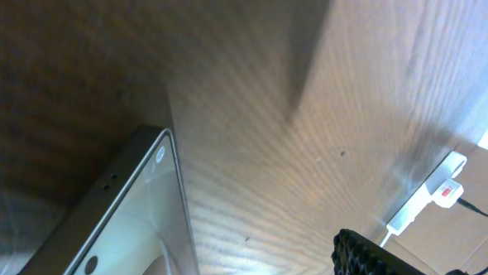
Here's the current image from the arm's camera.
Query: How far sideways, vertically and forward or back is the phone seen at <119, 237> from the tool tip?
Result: left: 33mm, up: 10mm, back: 7mm
